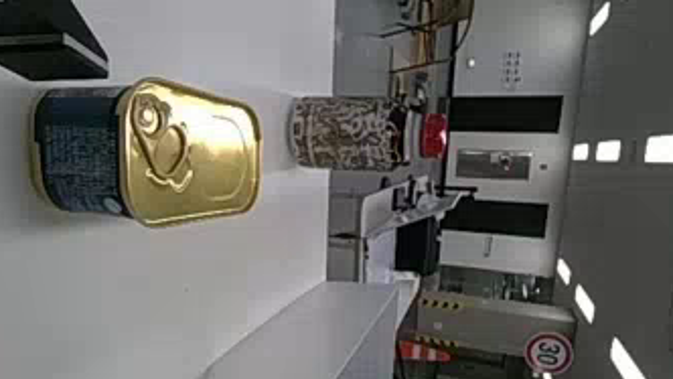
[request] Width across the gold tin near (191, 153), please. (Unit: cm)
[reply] About 5.5cm.
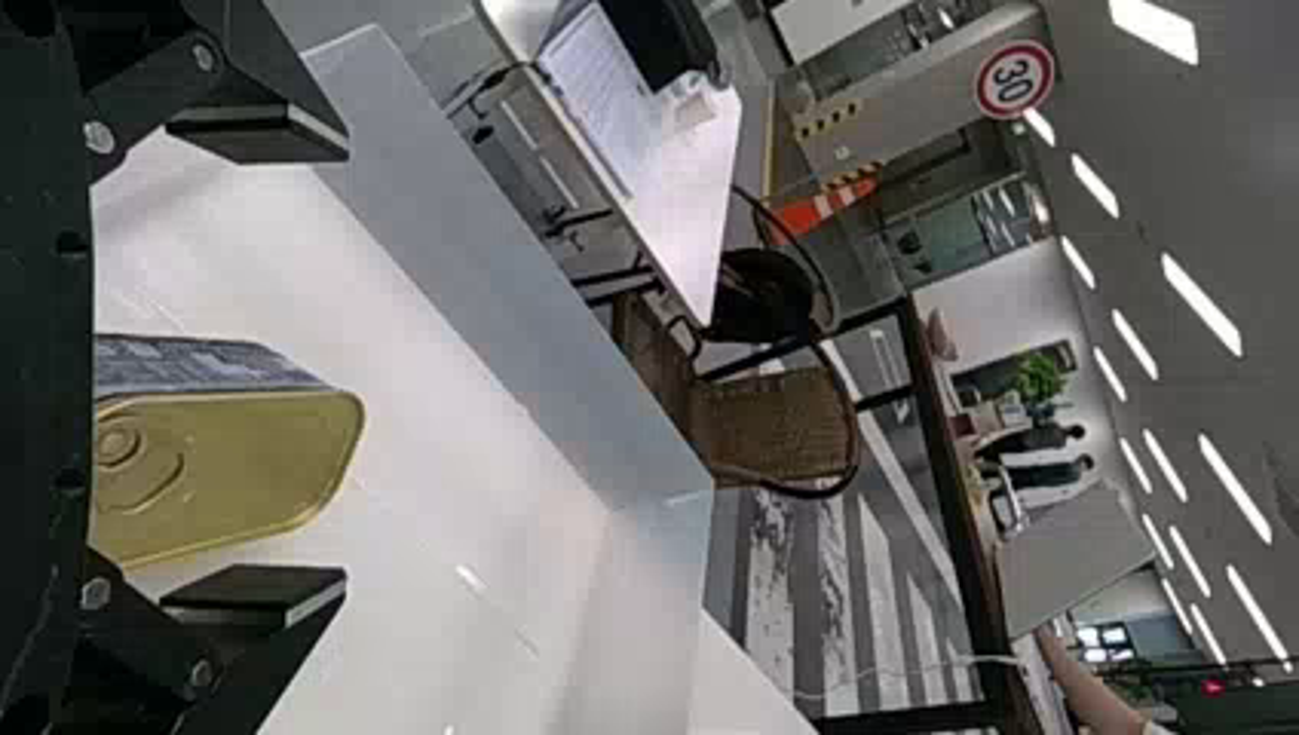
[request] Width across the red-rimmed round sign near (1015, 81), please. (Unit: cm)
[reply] About 44.0cm.
